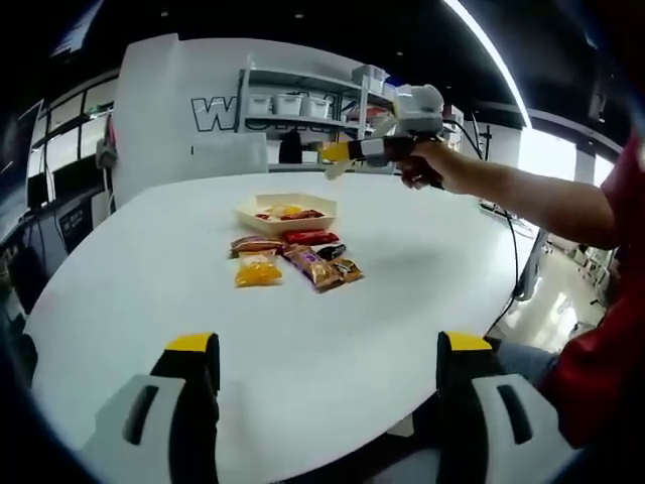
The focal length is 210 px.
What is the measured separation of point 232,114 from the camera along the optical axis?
2107 millimetres

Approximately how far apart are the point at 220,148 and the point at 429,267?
3.926 feet

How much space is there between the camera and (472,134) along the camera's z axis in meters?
3.832

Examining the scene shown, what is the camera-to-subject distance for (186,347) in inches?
3.04

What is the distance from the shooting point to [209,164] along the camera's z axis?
3.290ft

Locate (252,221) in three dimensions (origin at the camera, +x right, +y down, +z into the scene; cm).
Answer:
(-12.8, -3.7, 35.1)

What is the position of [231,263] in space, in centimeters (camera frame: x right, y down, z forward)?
(-12.9, 2.8, 26.7)

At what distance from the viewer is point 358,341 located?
0.562 feet

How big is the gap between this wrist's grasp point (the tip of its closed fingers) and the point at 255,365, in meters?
0.070

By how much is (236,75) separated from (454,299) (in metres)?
3.023

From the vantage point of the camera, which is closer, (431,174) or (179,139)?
(431,174)

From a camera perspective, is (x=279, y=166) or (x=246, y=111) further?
(x=279, y=166)

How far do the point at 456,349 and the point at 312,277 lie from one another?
182mm

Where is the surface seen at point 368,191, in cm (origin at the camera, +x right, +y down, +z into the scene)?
(16.5, -20.6, 82.7)

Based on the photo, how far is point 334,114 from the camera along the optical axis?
2771mm

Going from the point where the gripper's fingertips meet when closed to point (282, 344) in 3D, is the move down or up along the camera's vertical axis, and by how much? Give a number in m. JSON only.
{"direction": "down", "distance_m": 0.035}

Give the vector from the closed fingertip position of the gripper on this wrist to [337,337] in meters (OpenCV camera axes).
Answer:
(0.011, 0.033, 0.051)

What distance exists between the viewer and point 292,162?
251.8 cm

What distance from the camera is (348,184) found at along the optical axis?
95.1cm

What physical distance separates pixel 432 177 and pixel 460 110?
5.438 meters

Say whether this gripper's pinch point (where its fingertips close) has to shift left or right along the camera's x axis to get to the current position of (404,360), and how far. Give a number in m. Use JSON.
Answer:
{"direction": "right", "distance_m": 0.068}

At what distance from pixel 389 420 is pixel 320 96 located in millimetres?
3318

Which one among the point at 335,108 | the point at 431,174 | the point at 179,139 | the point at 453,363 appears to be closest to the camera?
the point at 453,363

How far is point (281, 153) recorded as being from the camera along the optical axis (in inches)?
96.56

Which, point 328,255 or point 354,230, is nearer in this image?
point 328,255

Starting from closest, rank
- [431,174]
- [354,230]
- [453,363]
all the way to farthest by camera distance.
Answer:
[453,363], [431,174], [354,230]

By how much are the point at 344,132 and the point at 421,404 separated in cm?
328.3
